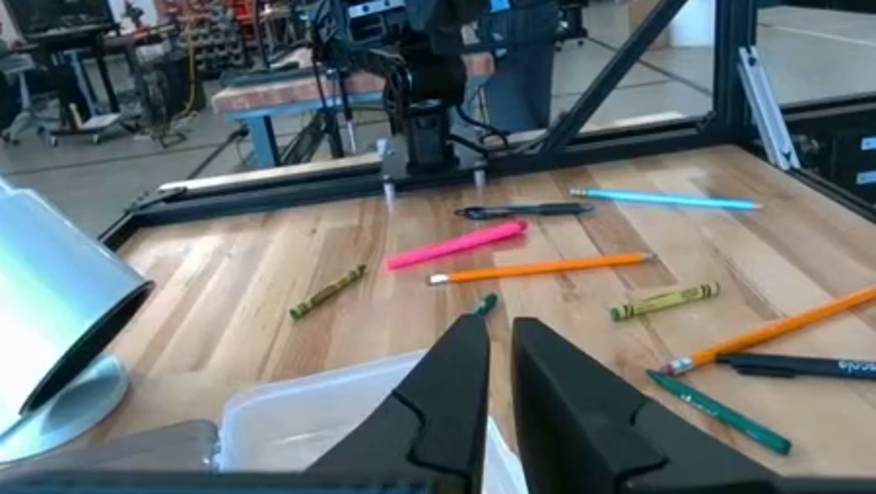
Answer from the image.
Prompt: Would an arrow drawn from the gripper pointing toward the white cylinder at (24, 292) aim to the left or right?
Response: left

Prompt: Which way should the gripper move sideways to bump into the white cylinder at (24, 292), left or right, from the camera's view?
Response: left

